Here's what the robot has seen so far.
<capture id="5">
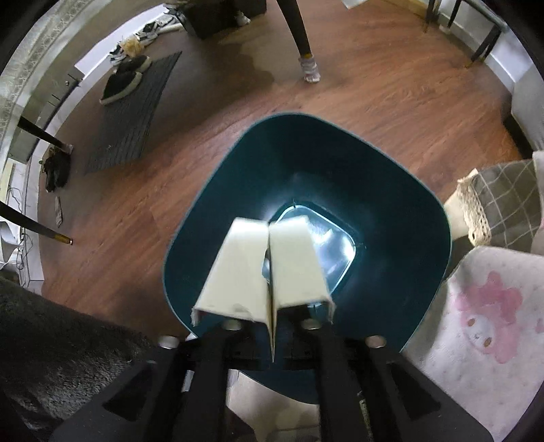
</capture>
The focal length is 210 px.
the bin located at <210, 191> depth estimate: 178 mm
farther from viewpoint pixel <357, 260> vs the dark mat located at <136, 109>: the dark mat located at <136, 109>
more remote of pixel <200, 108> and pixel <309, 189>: pixel <200, 108>
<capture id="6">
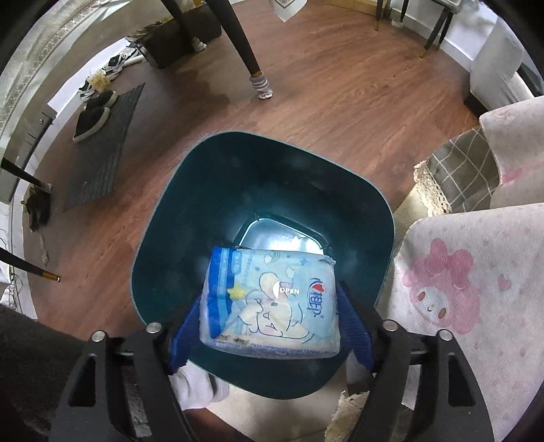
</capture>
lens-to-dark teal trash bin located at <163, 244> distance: 214 mm
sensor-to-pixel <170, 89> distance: 602 mm
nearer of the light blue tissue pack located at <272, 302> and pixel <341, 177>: the light blue tissue pack located at <272, 302>
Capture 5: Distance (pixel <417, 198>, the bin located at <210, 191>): 195 mm
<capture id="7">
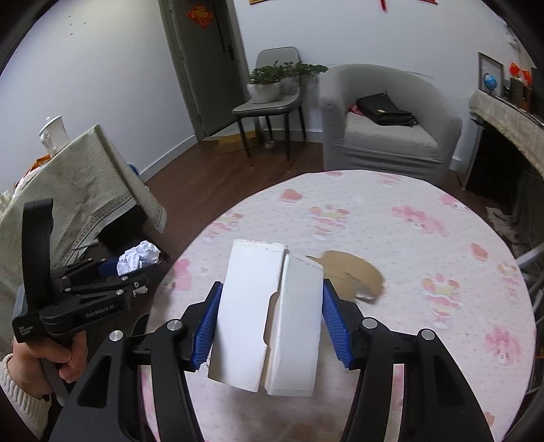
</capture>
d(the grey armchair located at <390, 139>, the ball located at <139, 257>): 984 mm
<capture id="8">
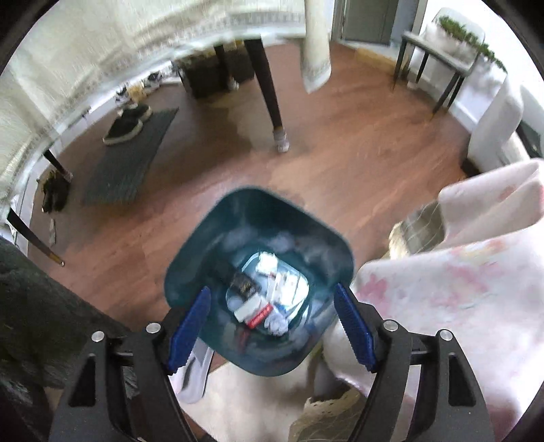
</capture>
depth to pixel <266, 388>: 419 mm
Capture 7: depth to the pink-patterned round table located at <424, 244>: 196 mm
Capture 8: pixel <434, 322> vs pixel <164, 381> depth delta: 42 mm
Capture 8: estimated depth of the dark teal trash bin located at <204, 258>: 349 mm
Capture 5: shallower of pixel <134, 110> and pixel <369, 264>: pixel <369, 264>
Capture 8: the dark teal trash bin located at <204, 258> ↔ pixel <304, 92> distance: 943 mm
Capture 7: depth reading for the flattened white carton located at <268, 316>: 91 mm
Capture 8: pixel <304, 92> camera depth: 868 mm
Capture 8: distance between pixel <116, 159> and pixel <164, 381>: 1060 mm
